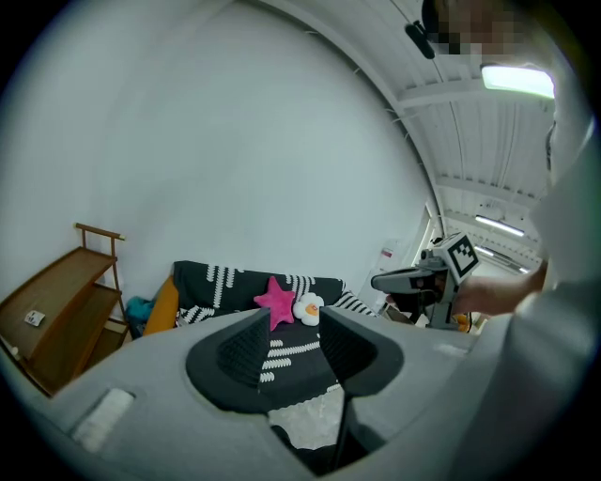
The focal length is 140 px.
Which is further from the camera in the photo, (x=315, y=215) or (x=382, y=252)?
(x=382, y=252)

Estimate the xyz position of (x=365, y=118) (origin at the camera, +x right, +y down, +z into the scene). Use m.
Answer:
(0.685, -1.255, 1.135)

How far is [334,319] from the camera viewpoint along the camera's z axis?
88 mm

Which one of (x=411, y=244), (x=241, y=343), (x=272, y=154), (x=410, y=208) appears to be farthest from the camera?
(x=411, y=244)

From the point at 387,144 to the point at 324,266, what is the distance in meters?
1.672

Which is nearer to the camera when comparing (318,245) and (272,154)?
(272,154)

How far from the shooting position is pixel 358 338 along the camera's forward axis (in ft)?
0.219

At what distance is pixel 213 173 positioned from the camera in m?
0.707

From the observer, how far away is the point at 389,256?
1787 mm

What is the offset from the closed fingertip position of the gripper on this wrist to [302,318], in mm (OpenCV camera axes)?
(16, 586, 940)

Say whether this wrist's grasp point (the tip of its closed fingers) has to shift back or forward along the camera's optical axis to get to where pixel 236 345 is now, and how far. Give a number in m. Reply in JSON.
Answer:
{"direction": "back", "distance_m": 0.041}

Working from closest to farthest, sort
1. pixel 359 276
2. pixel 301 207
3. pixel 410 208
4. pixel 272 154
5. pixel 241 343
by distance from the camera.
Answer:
pixel 241 343 → pixel 272 154 → pixel 301 207 → pixel 359 276 → pixel 410 208

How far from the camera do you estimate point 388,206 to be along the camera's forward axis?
5.615 ft

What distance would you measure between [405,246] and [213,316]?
243.2 centimetres

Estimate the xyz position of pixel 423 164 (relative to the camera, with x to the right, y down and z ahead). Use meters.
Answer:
(2.315, -1.392, 1.965)

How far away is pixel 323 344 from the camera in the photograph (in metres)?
0.097

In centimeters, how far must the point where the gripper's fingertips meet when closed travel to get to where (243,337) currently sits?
5.6

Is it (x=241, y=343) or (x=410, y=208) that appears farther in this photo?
(x=410, y=208)

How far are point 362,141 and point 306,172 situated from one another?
2.518 feet

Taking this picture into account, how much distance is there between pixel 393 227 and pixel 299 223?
1.699 m

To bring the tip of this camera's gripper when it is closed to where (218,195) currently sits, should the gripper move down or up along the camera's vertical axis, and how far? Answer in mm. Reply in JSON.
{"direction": "up", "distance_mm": 312}

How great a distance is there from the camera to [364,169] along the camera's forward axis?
4.288 ft

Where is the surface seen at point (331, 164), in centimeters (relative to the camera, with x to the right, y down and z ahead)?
(26.9, -62.5, 109.6)

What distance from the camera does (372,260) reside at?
6.091 feet

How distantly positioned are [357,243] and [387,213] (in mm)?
695

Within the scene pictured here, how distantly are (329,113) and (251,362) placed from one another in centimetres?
145.0

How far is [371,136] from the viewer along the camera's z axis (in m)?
1.237
